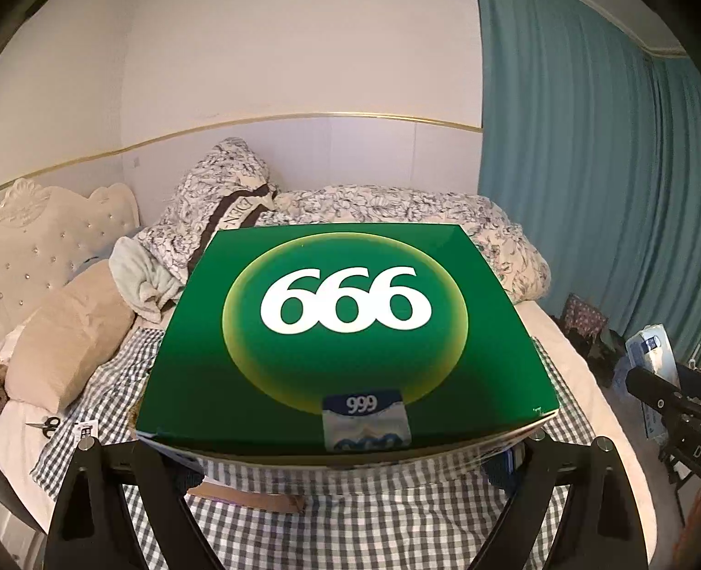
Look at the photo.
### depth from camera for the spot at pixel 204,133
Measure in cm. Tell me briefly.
118.0 centimeters from the camera.

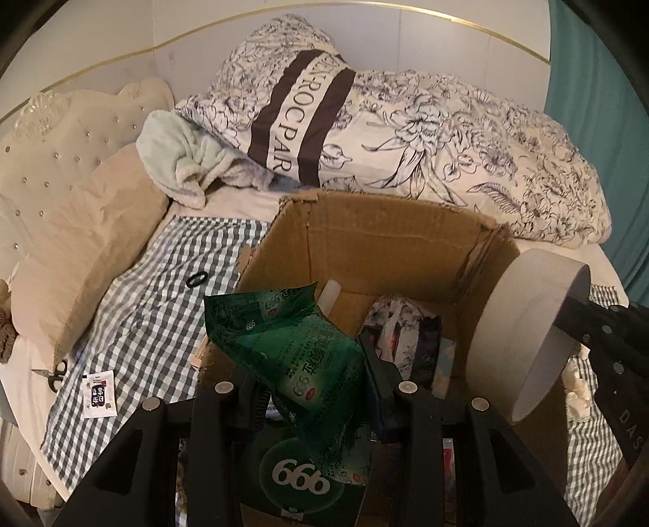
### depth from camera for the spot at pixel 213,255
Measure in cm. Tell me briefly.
37.8 centimeters from the camera.

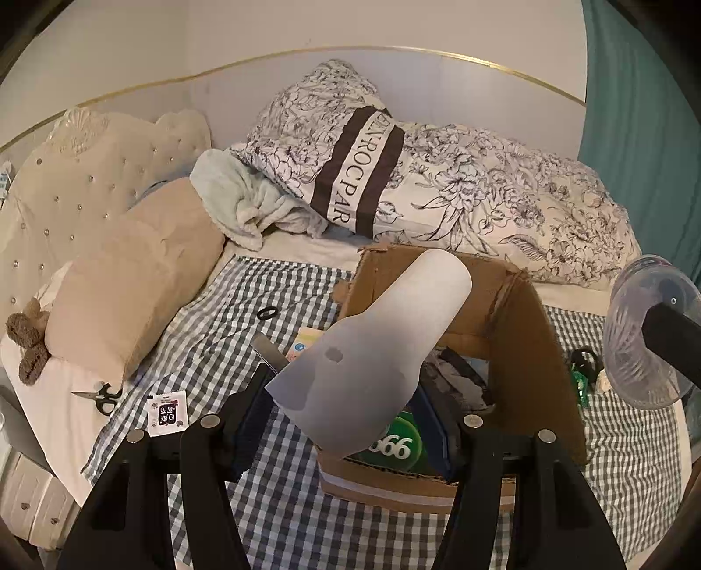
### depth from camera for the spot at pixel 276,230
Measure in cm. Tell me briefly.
67.6 centimeters from the camera.

